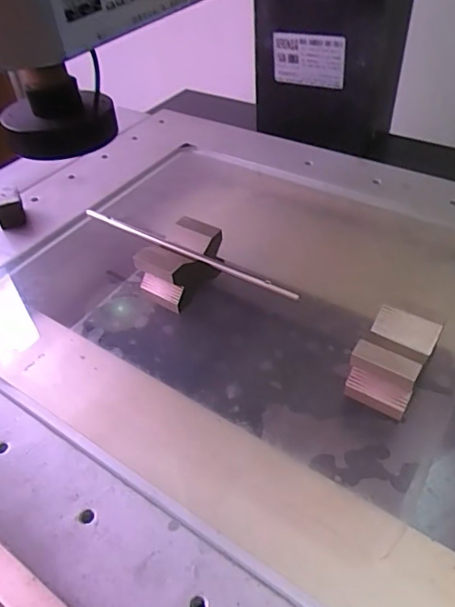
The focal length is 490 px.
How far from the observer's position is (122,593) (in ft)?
0.775

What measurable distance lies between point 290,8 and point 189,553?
0.576 metres

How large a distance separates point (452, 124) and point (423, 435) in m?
0.629

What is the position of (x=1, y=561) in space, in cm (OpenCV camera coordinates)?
(-13.1, 14.9, 28.1)

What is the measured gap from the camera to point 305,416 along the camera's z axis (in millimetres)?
300

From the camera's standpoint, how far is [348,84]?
0.599 metres

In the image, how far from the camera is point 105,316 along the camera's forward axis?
36.2cm

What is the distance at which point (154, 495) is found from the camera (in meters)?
0.270

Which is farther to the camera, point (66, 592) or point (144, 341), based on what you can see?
point (144, 341)

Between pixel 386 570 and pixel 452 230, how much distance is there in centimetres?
28.2

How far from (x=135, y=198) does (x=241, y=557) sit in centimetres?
33.3

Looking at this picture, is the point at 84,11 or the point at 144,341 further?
the point at 144,341

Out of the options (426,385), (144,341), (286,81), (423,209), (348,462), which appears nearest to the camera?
(348,462)

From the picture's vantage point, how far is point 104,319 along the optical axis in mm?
360

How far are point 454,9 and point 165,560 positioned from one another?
71.0 centimetres

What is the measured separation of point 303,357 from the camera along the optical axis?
1.086 ft

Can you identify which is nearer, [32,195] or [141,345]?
[141,345]

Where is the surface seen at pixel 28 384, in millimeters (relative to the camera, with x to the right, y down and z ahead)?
(-132, 54, 324)

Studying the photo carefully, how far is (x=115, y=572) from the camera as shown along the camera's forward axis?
24.3cm

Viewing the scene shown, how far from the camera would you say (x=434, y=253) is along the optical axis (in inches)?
15.99

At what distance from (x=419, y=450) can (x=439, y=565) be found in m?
0.061

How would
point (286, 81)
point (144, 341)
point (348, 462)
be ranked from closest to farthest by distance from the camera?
point (348, 462) < point (144, 341) < point (286, 81)

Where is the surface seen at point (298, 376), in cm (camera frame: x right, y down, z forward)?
(4.7, 4.8, 32.1)
